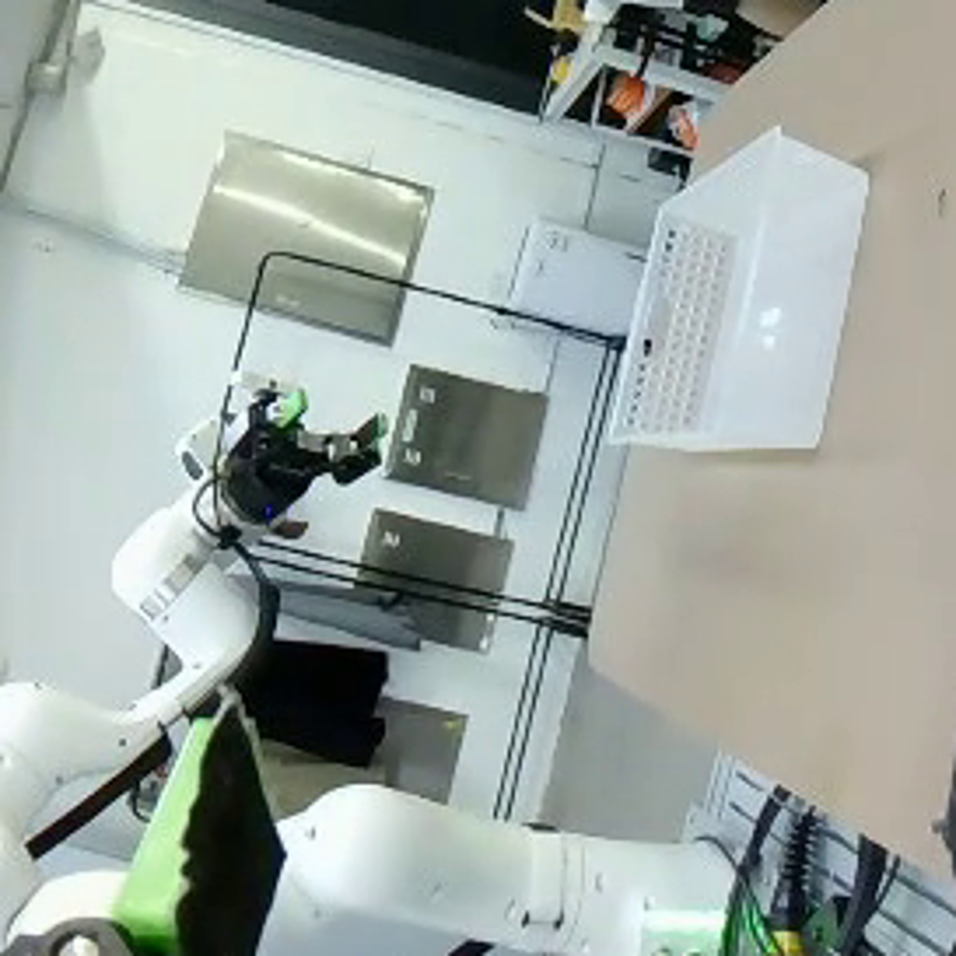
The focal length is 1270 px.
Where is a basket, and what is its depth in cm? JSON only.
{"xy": [677, 334], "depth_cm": 101.7}
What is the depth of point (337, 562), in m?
4.059
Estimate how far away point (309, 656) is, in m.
3.925
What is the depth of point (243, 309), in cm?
409.4
